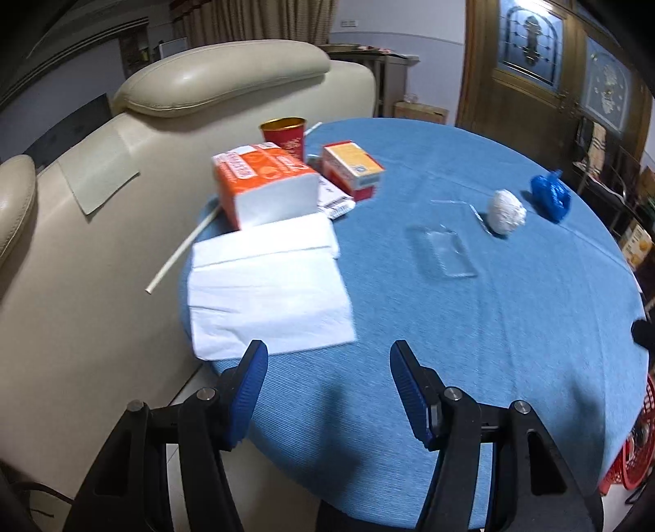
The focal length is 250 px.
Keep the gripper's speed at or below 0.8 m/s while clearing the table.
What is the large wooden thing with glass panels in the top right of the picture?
It is a wooden door with decorative glass panels.
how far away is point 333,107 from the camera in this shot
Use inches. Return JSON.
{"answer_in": 23.4}
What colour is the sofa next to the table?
The sofa is cream.
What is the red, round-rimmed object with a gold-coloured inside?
A cup
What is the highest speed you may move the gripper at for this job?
The highest speed allowed is 0.8 m/s.
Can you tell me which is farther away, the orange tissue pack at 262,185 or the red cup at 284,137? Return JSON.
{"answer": "red cup"}
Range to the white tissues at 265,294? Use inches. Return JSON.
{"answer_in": 7.4}
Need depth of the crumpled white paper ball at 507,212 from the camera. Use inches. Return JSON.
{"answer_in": 9.5}
